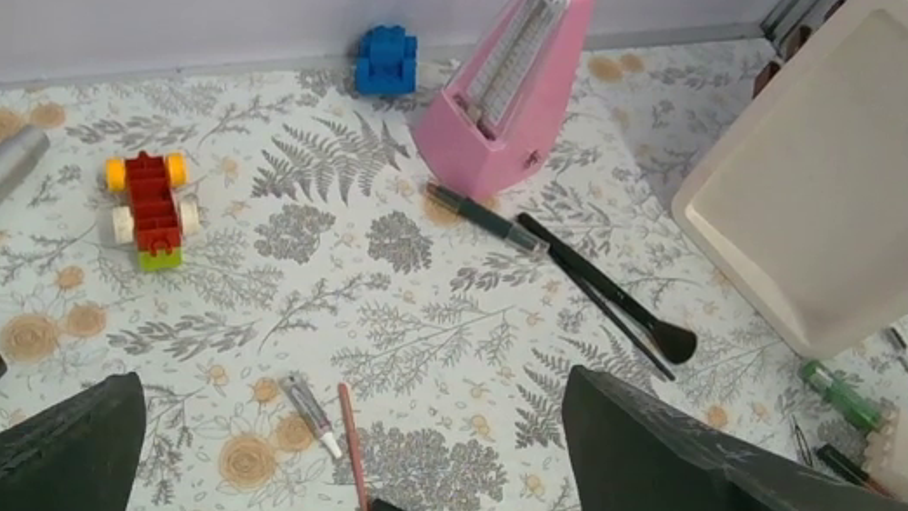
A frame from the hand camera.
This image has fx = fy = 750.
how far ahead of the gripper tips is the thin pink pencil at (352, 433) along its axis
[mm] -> 194
